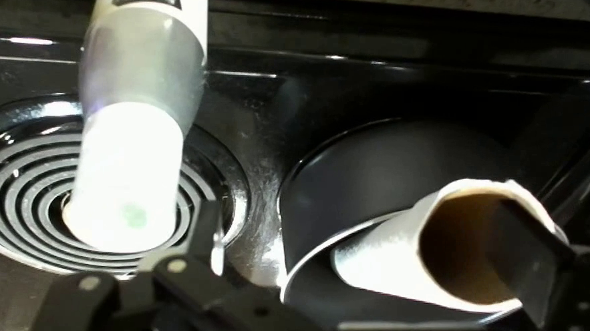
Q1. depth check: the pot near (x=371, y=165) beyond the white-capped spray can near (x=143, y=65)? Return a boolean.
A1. True

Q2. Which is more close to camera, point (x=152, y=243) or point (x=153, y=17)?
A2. That's point (x=152, y=243).

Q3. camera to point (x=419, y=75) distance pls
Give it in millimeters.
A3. That's 332 millimetres.

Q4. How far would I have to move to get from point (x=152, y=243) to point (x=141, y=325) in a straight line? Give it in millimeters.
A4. Straight line: 59 millimetres.

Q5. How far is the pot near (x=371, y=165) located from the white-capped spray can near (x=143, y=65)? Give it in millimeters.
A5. Estimated: 183 millimetres.

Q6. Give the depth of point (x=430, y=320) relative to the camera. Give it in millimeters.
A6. That's 424 millimetres.

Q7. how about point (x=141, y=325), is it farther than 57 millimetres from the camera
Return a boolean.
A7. True

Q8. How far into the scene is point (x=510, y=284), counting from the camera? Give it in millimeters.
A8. Approximately 151 millimetres.

